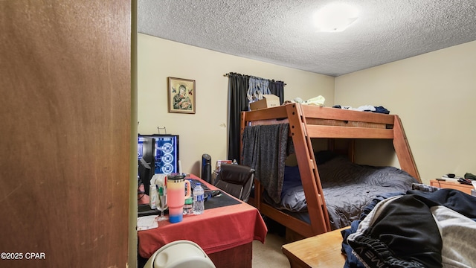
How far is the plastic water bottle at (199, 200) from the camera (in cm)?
137.8
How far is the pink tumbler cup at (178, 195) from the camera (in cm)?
120.8
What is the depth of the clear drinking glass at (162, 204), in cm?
130.1
